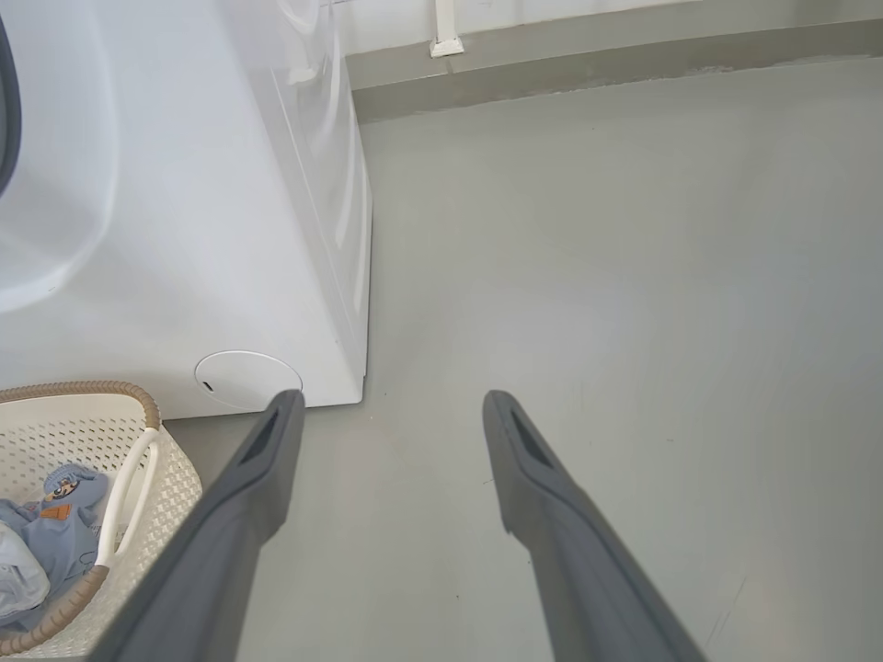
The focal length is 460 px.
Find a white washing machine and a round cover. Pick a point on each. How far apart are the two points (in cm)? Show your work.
White washing machine: at (176, 183), depth ≈ 28.0 cm
Round cover: at (248, 379), depth ≈ 43.8 cm
Difference across the image ≈ 13.8 cm
Depth difference = 43.8 − 28.0 = 15.8 cm
Total distance = √(difference across the image² + depth difference²) = √(13.8² + 15.8²) = 21.0 cm
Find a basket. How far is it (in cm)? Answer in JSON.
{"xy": [39, 395], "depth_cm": 42.5}
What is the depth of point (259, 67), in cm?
25.1
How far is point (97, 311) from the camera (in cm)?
36.9
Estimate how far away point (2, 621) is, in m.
0.372
